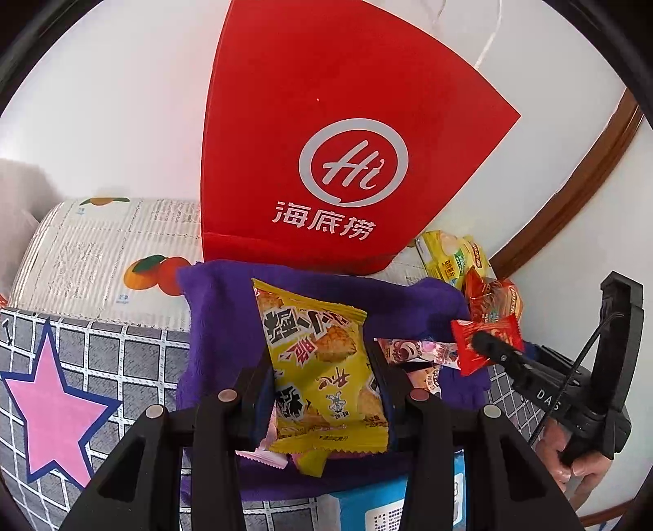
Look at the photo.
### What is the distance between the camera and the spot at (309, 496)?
14.5 cm.

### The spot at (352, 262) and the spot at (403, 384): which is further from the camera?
The spot at (352, 262).

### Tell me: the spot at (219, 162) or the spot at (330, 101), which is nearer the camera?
The spot at (330, 101).

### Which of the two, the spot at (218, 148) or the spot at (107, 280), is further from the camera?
The spot at (107, 280).

